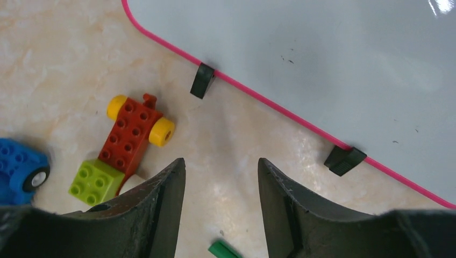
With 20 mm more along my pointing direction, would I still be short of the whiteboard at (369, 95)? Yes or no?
Yes.
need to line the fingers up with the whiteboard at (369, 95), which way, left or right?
From what I can see, right.
